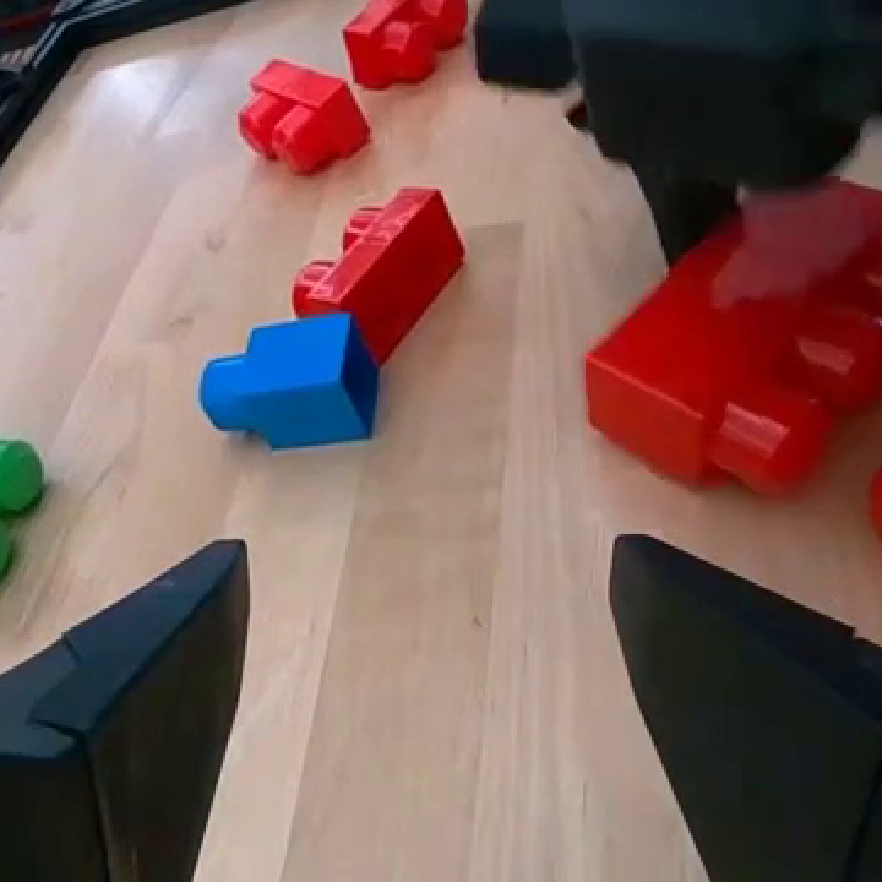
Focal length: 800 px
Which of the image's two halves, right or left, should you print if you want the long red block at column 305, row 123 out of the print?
Right.
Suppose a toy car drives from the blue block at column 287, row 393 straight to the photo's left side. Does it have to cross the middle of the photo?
No.
